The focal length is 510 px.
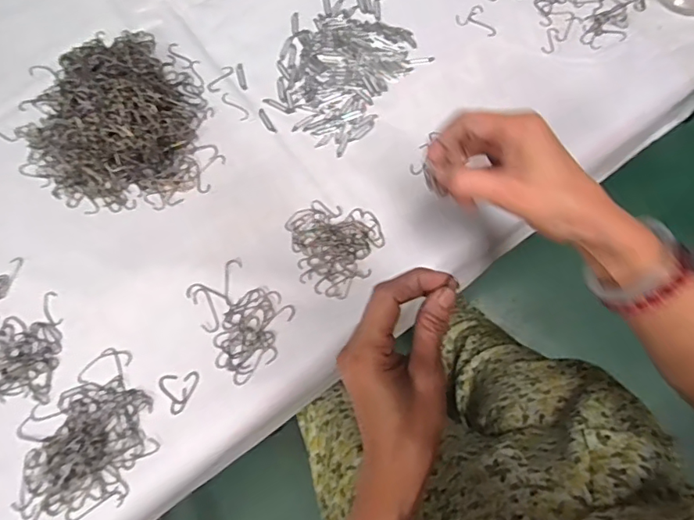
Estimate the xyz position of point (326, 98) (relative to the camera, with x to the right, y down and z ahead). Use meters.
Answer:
(-0.021, -0.175, 0.534)

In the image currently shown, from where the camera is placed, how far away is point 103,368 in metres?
0.502

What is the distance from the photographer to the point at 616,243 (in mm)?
301

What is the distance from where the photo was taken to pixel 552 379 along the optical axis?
0.576 metres

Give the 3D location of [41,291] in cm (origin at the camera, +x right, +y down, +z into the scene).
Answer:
(-29.1, 2.6, 52.7)

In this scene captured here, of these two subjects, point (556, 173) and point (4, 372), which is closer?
point (556, 173)

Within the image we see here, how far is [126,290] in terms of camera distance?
516mm

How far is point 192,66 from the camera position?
559 mm

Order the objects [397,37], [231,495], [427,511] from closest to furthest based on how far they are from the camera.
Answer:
[427,511] < [397,37] < [231,495]

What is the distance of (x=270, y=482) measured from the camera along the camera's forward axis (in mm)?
1250

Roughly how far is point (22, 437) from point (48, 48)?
1.337ft

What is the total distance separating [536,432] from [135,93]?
0.520 metres

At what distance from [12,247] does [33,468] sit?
0.210 metres

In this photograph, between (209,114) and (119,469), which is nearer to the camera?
(119,469)

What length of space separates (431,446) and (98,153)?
1.376 ft

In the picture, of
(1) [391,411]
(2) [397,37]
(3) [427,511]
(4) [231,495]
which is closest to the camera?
(1) [391,411]

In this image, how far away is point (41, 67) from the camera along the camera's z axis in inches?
22.83

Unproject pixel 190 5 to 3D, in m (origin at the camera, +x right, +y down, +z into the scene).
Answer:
(-0.180, -0.296, 0.576)

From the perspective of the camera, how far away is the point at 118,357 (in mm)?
502

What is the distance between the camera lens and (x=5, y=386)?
1.673 feet

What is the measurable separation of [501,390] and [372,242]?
0.249 m

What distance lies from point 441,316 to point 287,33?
15.82 inches

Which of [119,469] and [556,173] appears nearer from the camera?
[556,173]
